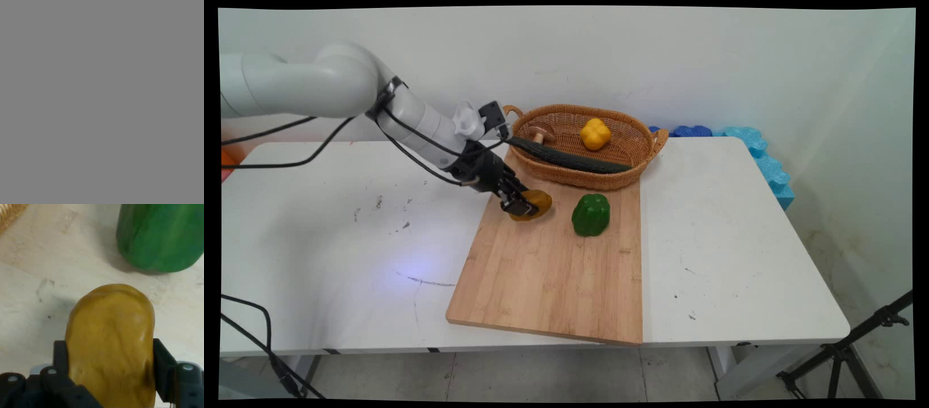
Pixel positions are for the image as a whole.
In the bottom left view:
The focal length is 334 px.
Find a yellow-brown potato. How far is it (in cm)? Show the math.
Location: (113, 343)
Endpoints: (67, 347), (152, 345)
Size in the image = √((152 − 67)² + (347 − 345)²) = 85 px
Actual size ≈ 4.5 cm
Distance = focal length × actual size ÷ size in the image = 334 × 4.5 ÷ 85 = 17.7 cm
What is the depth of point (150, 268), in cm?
26.4
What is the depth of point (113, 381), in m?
0.169
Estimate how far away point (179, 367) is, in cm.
14.5
